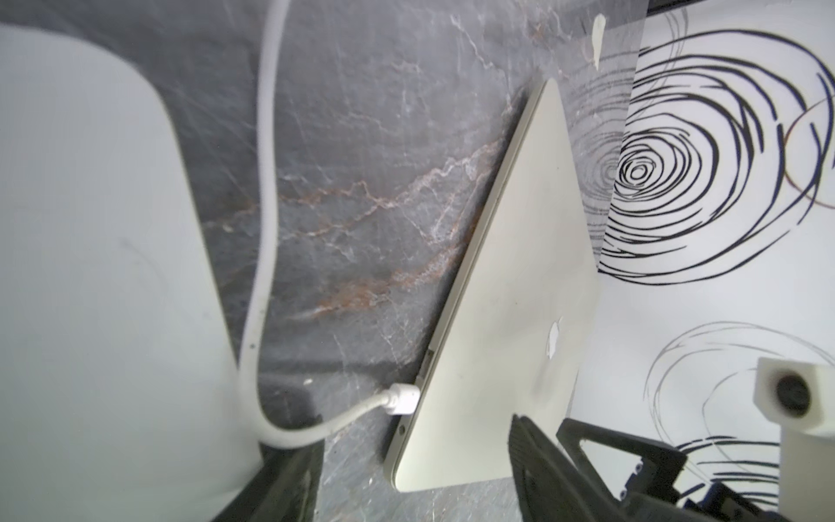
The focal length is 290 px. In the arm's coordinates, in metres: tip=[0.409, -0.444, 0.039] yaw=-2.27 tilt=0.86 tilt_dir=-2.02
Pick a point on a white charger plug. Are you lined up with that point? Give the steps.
White charger plug: pixel (402, 397)
Spot straight below the gripper: (363, 392)
Offset right in the picture: about 0.011 m
Offset up in the picture: about -0.004 m
Picture right, in the arm's axes = (cos(yaw), sin(yaw)) = (cos(-2.27), sin(-2.27)) = (-0.644, -0.765)
Picture up, in the arm's axes = (-sin(yaw), cos(yaw)) = (0.765, -0.644)
Move = offset right * picture right + offset up * picture up = 0.011 * (-0.644, -0.765) + (-0.004) * (0.765, -0.644) = (-0.010, -0.006) m
Goal = tip + move = (0.409, -0.444) + (-0.010, -0.006) = (0.399, -0.450) m
Distance to move = sqrt((-0.010)^2 + (-0.006)^2) = 0.012 m
Lined up (within 0.02 m)? 0.012 < 0.02, so yes
